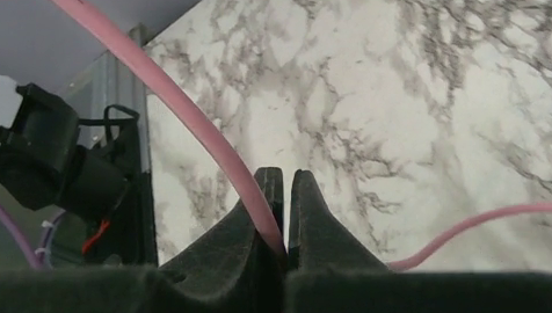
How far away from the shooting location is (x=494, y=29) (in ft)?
1.190

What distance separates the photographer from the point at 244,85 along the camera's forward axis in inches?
20.19

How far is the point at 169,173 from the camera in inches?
20.35

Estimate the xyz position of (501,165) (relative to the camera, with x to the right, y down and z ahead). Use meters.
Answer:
(0.144, 0.006, 0.313)

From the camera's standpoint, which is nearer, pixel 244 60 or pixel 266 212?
pixel 266 212

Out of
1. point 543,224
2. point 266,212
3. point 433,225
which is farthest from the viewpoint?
point 433,225

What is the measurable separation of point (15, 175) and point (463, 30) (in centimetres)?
38.9

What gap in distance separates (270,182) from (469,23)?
31.1cm

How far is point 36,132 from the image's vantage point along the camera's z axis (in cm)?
43.8

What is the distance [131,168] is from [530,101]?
1.297 feet

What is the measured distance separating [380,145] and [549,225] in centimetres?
13.2

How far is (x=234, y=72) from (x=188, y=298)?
501 millimetres

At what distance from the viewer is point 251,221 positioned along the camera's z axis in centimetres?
10.3

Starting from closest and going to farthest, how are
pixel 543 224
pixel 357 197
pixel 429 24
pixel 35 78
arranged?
1. pixel 543 224
2. pixel 357 197
3. pixel 429 24
4. pixel 35 78

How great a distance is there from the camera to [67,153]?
18.20 inches

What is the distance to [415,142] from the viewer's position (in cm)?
36.0

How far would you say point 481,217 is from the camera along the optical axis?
30.5 cm

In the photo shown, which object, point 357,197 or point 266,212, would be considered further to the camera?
point 357,197

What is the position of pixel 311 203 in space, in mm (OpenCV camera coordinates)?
(8, 10, 111)

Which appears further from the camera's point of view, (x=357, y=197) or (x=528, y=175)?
(x=357, y=197)

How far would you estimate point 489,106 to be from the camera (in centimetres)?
33.6

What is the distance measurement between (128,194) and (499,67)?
1.210 feet

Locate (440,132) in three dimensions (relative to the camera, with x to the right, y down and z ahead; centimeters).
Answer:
(11.7, -1.7, 35.0)
